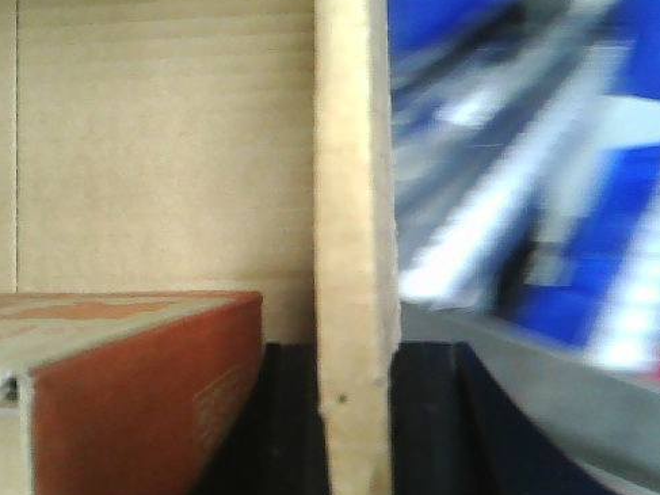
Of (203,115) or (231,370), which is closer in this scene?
(231,370)

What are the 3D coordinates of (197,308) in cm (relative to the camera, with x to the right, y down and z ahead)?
(-3.1, 1.4, 16.0)

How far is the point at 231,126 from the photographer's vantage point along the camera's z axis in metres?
0.27

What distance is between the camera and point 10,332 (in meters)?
0.13

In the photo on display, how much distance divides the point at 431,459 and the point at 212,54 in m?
0.22

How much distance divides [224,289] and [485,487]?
0.20 metres

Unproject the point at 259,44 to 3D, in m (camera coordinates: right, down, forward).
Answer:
(-0.028, -0.080, 0.263)

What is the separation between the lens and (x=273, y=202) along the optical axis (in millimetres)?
264

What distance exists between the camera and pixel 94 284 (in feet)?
0.89

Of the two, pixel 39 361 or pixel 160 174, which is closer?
pixel 39 361

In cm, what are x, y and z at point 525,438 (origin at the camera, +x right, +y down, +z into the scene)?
(2.4, 2.3, 8.3)

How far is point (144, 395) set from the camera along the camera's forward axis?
0.401 feet

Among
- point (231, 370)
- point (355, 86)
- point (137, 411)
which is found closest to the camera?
point (355, 86)

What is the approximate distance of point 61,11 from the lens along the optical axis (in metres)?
0.28

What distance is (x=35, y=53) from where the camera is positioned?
278 mm

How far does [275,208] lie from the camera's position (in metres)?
0.26

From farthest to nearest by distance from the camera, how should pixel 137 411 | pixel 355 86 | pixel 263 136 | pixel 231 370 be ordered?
1. pixel 263 136
2. pixel 231 370
3. pixel 137 411
4. pixel 355 86

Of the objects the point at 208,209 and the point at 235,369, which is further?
the point at 208,209

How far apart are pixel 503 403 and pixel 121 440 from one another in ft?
0.20

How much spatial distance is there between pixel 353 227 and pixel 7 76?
0.25 meters

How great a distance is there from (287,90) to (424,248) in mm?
281

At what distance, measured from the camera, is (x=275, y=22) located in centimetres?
26.2
